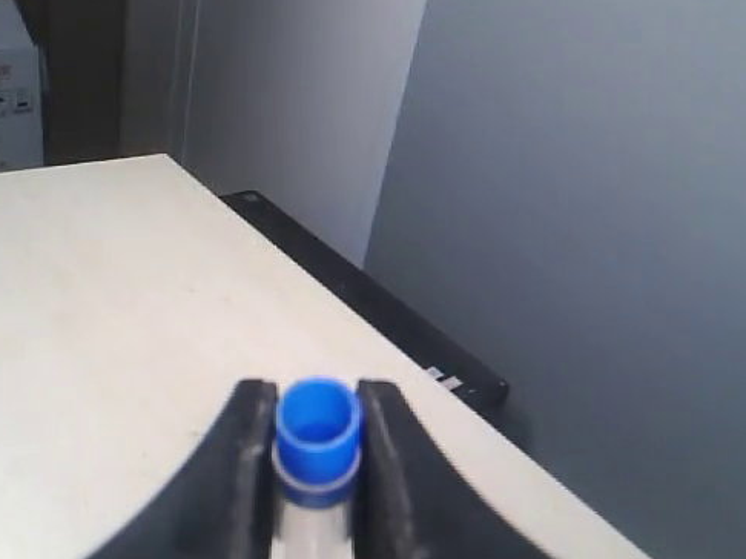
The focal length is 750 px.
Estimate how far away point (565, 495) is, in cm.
51.1
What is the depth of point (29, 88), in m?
1.475
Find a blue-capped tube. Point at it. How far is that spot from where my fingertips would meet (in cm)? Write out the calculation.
Where the fingertips would meet: pixel (317, 433), depth ≈ 12.0 cm
Blue-capped tube: pixel (320, 413), depth ≈ 11.0 cm
Forward = object depth - fingertip depth = 11.0 - 12.0 = -1.0 cm
Right of the fingertips ≈ 0.0 cm
Down from the fingertips ≈ -0.5 cm
Distance = √(forward² + right² + down²) = √((-1.0)² + 0.0² + (-0.5)²) = 1.1 cm
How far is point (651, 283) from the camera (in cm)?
76.1
